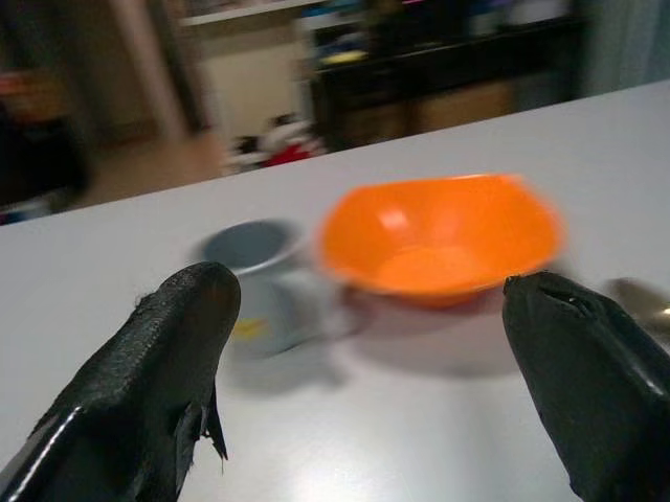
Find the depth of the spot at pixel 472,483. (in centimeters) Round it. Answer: 23 cm
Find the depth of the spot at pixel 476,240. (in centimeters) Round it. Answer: 39 cm
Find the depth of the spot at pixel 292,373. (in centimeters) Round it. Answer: 32 cm
